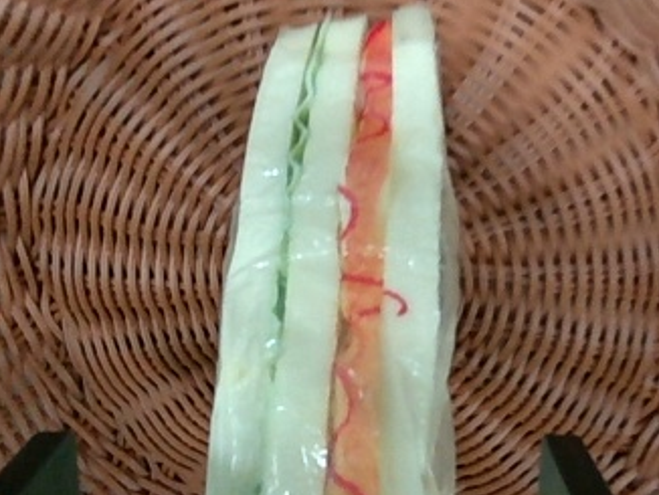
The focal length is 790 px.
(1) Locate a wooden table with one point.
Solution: Can't see any wooden table.
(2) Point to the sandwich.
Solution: (x=334, y=346)
